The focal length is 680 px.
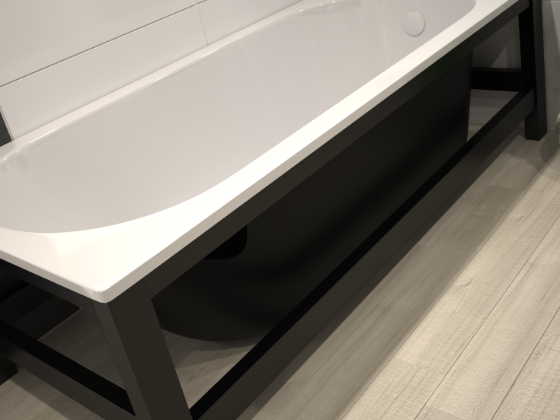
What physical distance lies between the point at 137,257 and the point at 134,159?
3.59 ft

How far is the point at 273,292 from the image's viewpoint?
6.08 ft

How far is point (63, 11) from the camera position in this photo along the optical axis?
2155mm

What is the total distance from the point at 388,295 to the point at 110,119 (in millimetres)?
1085

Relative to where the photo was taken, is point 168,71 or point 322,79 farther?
point 322,79

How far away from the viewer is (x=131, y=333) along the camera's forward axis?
51.8 inches

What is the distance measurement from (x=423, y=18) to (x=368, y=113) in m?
1.19

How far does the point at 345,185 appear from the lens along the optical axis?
1.96m

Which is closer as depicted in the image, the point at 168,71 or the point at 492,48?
the point at 168,71

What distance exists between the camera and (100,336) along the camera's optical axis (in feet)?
7.46

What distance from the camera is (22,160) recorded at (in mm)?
2032

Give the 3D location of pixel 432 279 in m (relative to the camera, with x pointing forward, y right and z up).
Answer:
(2.18, 0.48, -0.22)

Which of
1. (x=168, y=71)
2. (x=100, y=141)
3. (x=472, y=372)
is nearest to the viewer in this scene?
(x=472, y=372)

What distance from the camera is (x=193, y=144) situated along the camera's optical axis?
2.53 m

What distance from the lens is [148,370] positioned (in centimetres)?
137

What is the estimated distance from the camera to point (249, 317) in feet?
6.19

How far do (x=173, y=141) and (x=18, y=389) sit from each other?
965 mm

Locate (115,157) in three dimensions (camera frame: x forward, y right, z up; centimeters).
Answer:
(229, -56, 18)

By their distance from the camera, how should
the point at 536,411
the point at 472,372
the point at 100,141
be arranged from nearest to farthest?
the point at 536,411, the point at 472,372, the point at 100,141

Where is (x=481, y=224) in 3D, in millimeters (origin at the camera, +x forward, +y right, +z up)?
(2388, 705, -51)

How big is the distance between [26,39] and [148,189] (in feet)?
2.14

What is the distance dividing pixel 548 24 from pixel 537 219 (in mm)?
861

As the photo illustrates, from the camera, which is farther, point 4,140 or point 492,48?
point 492,48
